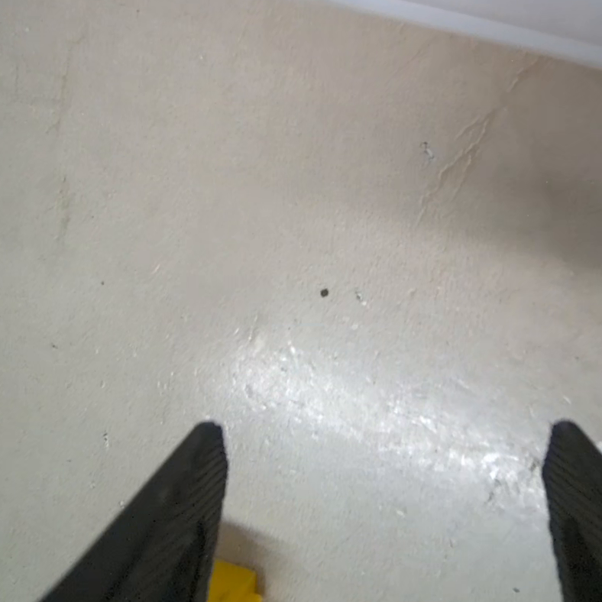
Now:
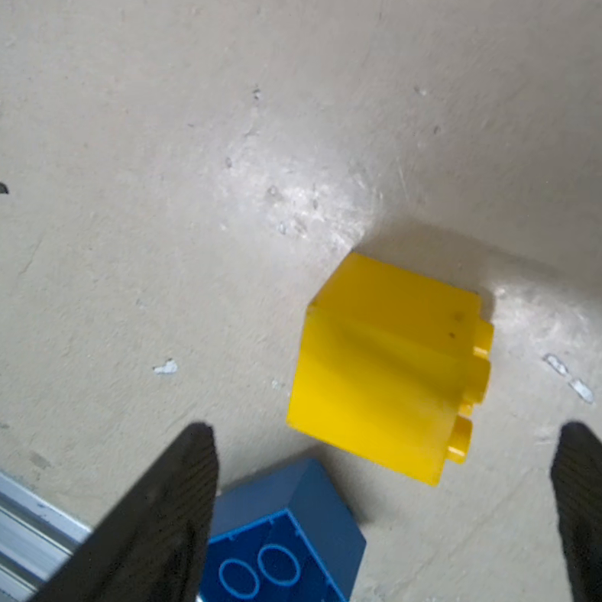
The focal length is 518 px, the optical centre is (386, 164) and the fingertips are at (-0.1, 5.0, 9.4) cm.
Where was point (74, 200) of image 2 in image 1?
[0, 520]
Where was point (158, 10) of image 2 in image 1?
[46, 386]
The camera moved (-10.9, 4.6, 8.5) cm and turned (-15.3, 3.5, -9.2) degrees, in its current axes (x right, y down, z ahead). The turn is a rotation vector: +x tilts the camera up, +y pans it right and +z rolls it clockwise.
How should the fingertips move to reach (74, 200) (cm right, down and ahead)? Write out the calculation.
Same point in image 1: (0, 520)
Lens distortion: small
Without the rotation = (0, 520) rotated by (15.3, -3.5, 9.2) degrees = (-40, 296)
Shift in x = -40 − 74 = -114 px
Pixels from centre = -40 − 386 = -426 px
Depth = (focal length × move right − pixels from centre × move ahead) / shift = (518 × (-10.9) − (-426) × 8.5) / (-114) = (-5646.2 − (-3621)) / (-114) = -2025.2 / (-114) = 17.8 cm
Right of the camera = (x − centre x) × depth / focal length = (74 − 386) × 17.8 / 518 = -10.7 cm
Down from the camera = (y − centre y) × depth / focal length = (200 − 164) × 17.8 / 518 = 1.2 cm
From the fingertips = (right, down, depth) − fingertips = (-10.7, 1.2, 17.8) − (-0.1, 5.0, 9.4) = (-10.6, -3.8, 8.4) cm
Would closing now pinch that exact spot? no
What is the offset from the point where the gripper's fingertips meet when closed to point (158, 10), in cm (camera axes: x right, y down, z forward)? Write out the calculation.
Same point in image 1: (46, 386)
Lens distortion: small, but non-square pixels can throw off triangulation
Estimated depth ≈ 14.9 cm
Right of the camera ≈ -6.6 cm
Down from the camera ≈ -4.2 cm
From the fingertips = (right, down, depth) − fingertips = (-6.6, -4.2, 14.9) − (-0.1, 5.0, 9.4) = (-6.5, -9.2, 5.5) cm
Would closing now pinch that exact spot? no
